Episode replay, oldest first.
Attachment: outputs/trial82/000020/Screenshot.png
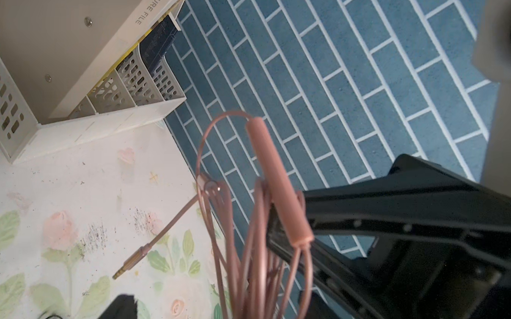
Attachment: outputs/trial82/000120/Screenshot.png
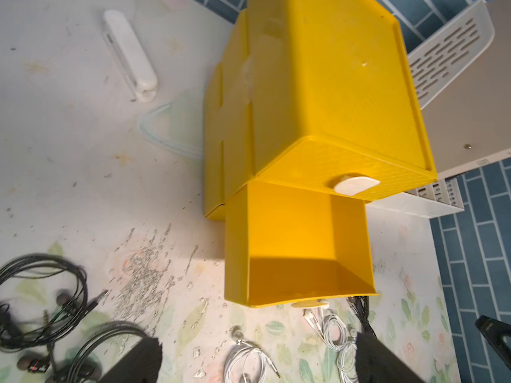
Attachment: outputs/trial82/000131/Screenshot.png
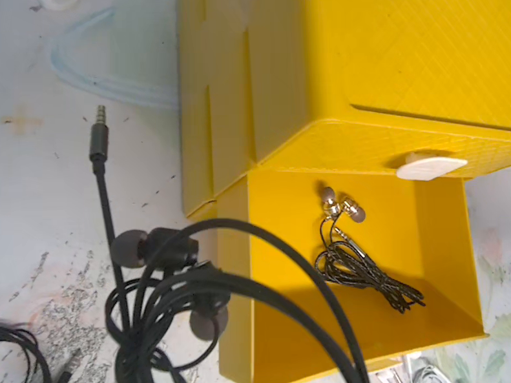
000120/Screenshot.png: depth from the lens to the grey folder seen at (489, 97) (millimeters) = 379
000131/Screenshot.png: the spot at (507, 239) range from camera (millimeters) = 521
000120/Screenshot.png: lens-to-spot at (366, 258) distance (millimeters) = 290
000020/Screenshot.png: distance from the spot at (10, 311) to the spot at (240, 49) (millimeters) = 538
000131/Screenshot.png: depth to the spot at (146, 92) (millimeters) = 389
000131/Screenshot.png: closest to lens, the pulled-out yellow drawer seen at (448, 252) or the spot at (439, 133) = spot at (439, 133)
